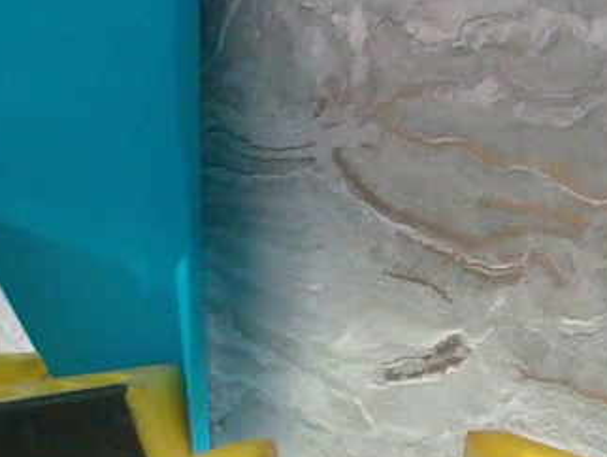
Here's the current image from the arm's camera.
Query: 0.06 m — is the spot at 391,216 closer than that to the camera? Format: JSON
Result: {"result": false}
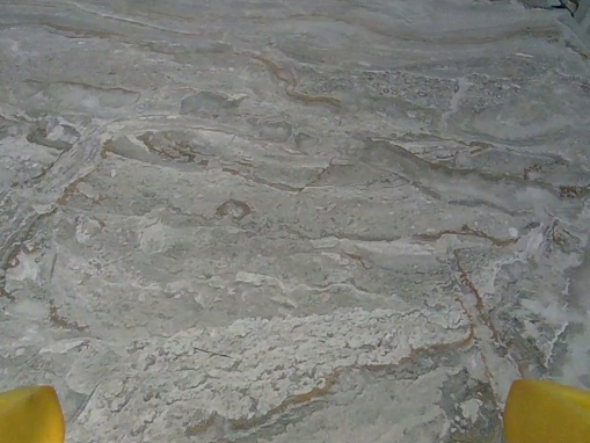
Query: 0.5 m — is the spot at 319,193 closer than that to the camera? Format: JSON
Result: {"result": true}
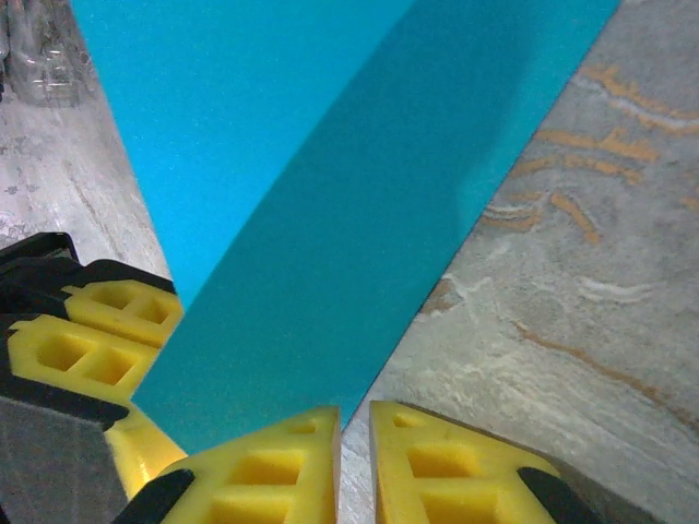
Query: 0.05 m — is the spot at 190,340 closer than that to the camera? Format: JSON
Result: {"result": false}
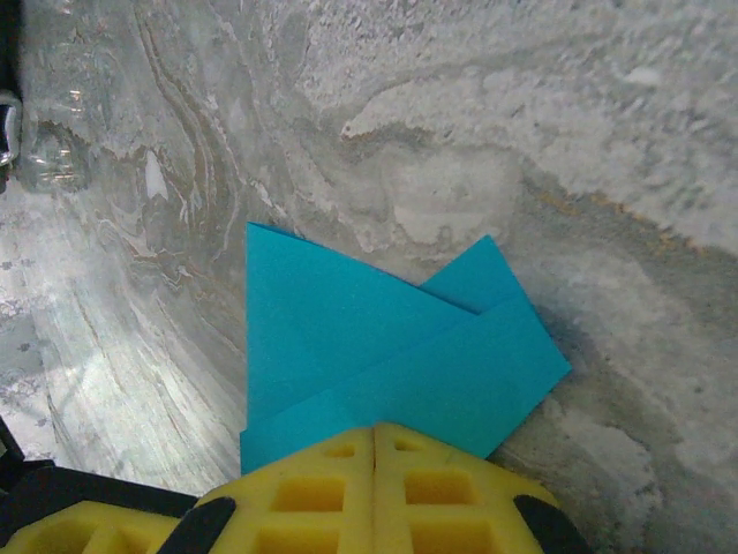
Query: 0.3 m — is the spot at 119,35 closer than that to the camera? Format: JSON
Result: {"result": true}
